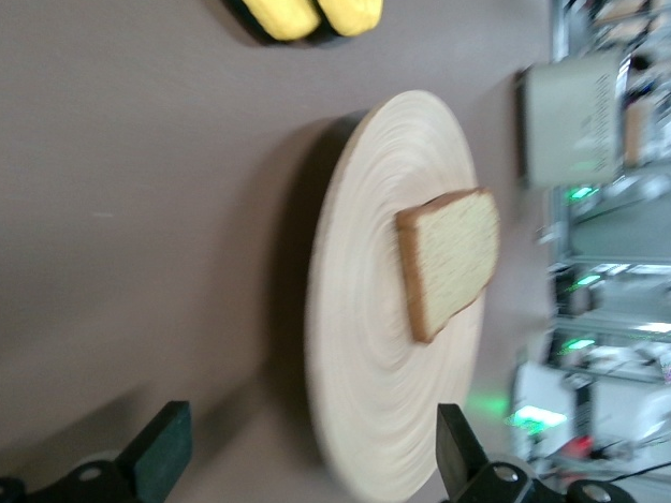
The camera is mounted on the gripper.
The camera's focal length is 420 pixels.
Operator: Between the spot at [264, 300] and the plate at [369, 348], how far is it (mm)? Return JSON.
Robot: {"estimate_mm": 91}
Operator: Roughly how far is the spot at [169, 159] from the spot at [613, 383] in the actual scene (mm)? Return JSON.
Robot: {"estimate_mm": 951}
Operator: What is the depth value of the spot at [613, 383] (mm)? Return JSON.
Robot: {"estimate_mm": 819}
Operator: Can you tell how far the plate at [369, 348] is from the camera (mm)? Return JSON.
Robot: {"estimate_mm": 278}
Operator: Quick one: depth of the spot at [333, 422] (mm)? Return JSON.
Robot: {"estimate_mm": 223}
